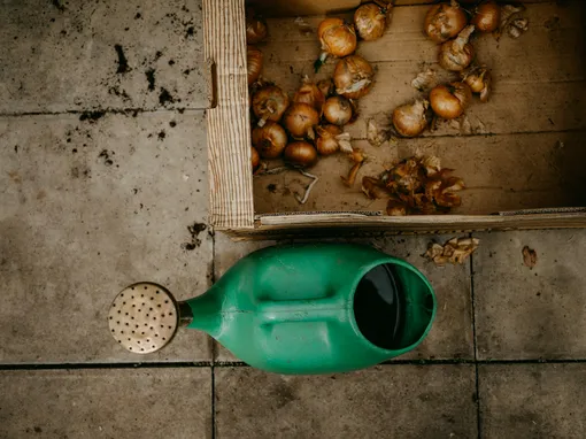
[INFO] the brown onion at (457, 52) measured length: 0.09 m.
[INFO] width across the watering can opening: 0.13 m.
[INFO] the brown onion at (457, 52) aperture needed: 0.06 m.
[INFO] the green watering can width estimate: 0.18 m.
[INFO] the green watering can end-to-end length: 0.46 m.
